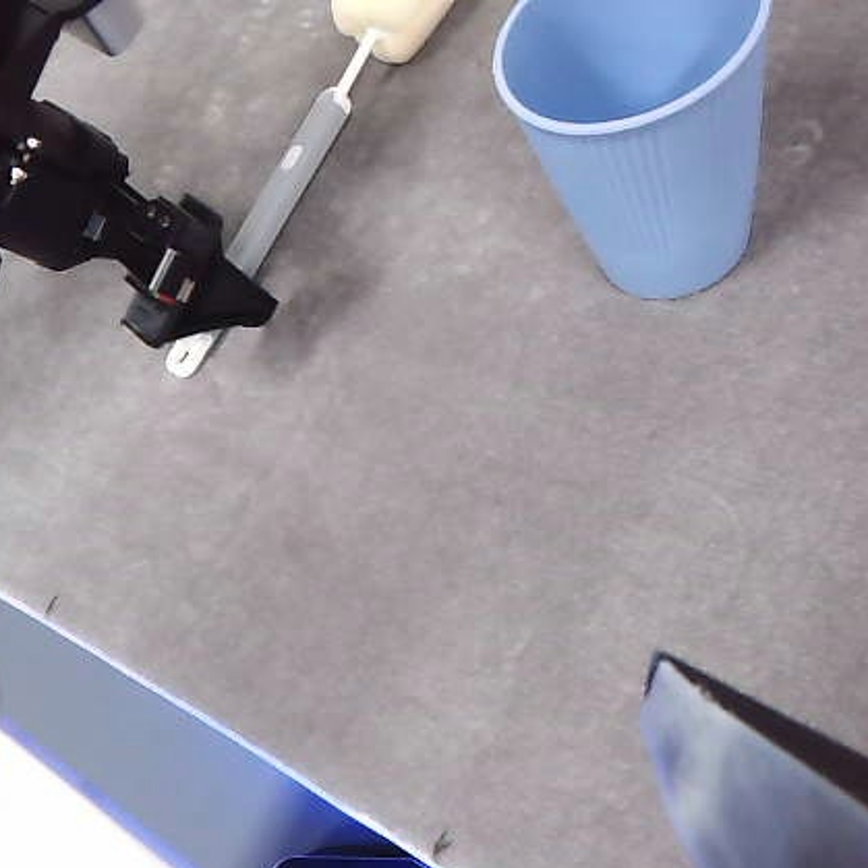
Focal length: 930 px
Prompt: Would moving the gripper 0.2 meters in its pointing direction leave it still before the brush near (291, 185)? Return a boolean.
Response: True

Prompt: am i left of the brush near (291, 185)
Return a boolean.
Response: False

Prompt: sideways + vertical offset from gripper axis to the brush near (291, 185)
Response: Left by 0.016 meters / up by 0.047 meters

